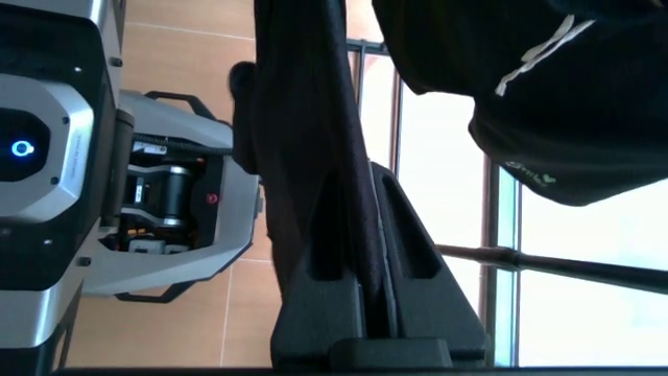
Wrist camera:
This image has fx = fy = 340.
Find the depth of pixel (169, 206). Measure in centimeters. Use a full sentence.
Pixel (169, 206) is at a depth of 96.8 centimeters.
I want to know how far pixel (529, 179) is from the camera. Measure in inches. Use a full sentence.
The distance between the lens and pixel (529, 179) is 24.0 inches.
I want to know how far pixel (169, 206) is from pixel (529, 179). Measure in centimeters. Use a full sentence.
The distance of pixel (169, 206) from pixel (529, 179) is about 89.9 centimeters.
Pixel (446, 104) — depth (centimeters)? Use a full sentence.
In this image, the depth of pixel (446, 104) is roughly 128.2 centimeters.
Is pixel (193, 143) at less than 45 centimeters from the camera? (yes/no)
no
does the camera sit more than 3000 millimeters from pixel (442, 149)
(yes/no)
no
